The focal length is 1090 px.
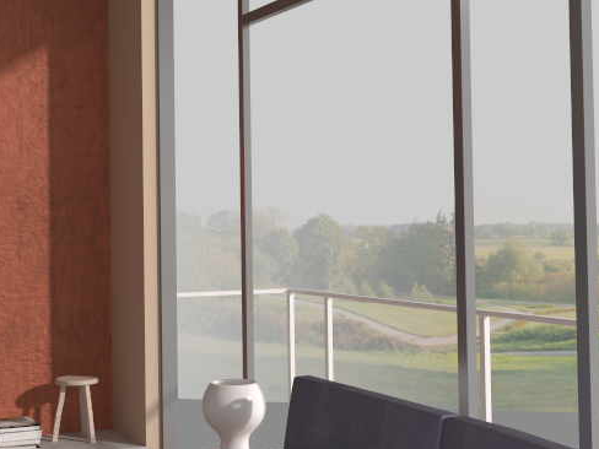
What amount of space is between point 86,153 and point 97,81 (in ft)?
1.42

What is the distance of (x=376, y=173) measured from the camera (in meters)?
22.6

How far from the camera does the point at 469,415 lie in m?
3.47

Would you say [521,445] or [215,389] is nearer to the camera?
[521,445]

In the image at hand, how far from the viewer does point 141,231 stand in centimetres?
584

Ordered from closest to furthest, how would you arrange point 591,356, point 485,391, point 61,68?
point 591,356, point 485,391, point 61,68

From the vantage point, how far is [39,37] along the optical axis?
6.13m

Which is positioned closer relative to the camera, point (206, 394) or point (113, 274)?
point (206, 394)

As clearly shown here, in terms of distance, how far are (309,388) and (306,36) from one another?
65.3ft

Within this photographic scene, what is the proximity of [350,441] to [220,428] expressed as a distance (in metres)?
0.67

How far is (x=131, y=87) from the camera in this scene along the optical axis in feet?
19.6

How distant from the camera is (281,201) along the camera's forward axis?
2302 cm

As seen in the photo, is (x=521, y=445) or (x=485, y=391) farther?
(x=485, y=391)

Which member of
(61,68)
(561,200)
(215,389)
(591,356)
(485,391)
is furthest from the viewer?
(561,200)

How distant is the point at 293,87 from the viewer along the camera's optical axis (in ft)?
75.3

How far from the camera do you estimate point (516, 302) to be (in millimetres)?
22069

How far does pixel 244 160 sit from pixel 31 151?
170cm

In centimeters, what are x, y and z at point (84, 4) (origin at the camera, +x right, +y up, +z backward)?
(-126, 129, -625)

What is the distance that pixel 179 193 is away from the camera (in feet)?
77.0

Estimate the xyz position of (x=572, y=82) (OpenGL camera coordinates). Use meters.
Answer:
(0.75, 0.39, -3.08)

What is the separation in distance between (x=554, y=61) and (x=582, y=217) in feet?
64.2

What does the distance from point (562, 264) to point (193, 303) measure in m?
7.65

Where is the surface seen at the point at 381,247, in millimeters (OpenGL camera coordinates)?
(1661, -460, -22606)
